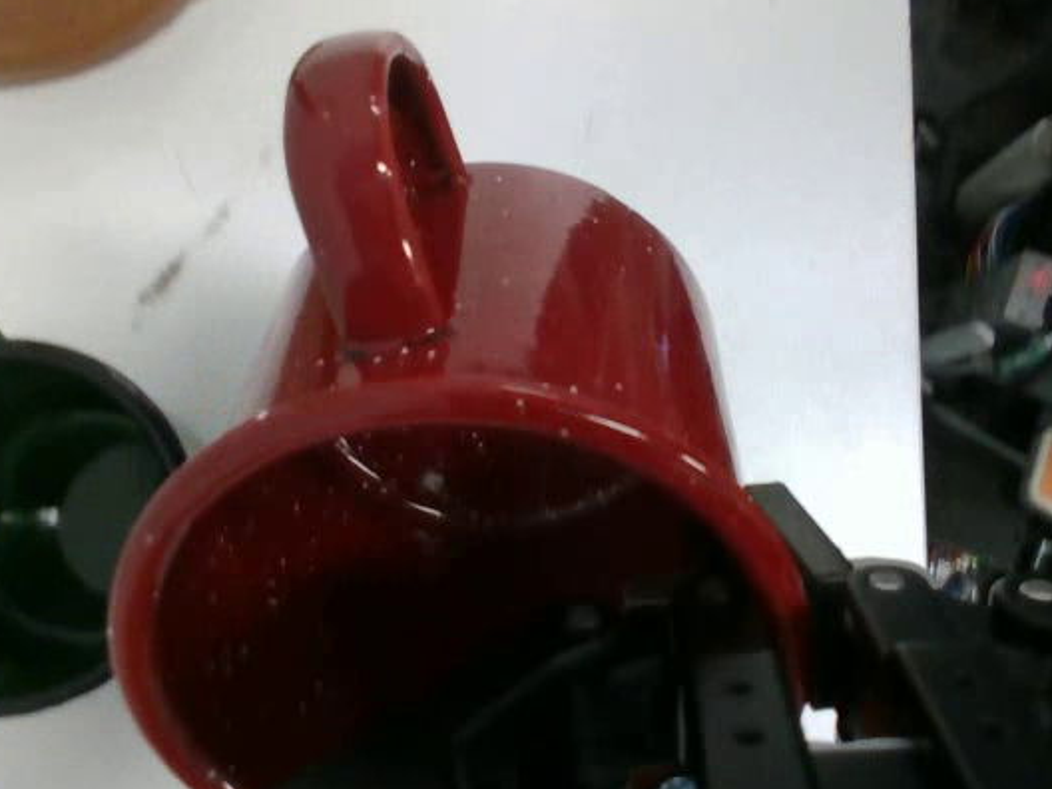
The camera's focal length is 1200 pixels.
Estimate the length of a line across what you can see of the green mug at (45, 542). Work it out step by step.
Actual size ~ 8.8 cm
Opposite edges: (45, 345), (45, 706)
Size in pixels = 706 - 345 = 361 px
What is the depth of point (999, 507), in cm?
76.8
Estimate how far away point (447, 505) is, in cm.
24.3
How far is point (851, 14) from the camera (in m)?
0.403
